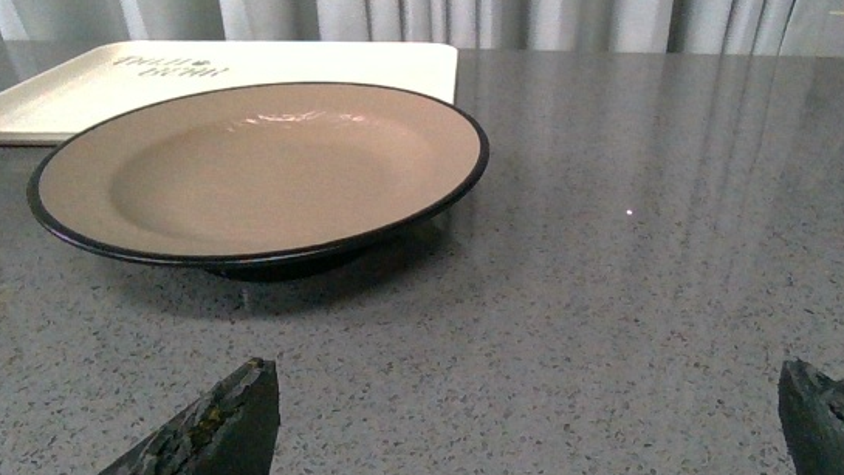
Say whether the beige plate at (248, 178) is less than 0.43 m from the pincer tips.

Yep

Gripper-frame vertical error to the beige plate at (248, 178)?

Down by 0.078 m

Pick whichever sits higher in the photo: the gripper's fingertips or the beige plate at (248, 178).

The beige plate at (248, 178)

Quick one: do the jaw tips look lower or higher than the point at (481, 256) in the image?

Lower

